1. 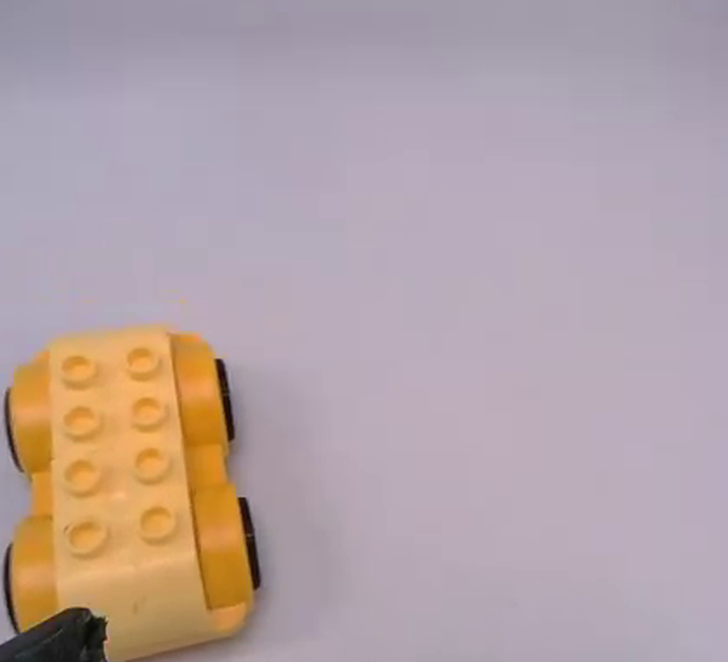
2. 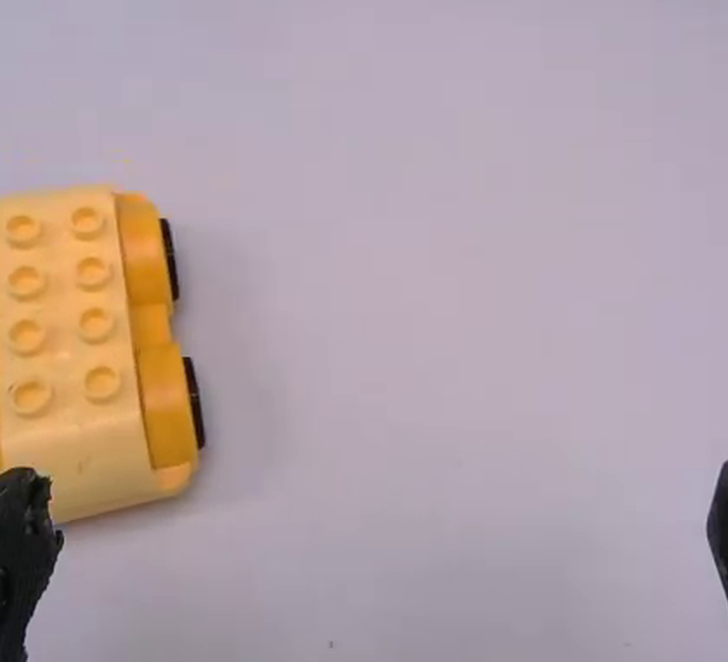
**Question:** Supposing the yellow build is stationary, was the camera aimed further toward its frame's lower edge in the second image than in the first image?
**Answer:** yes

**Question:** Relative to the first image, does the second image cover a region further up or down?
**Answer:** down

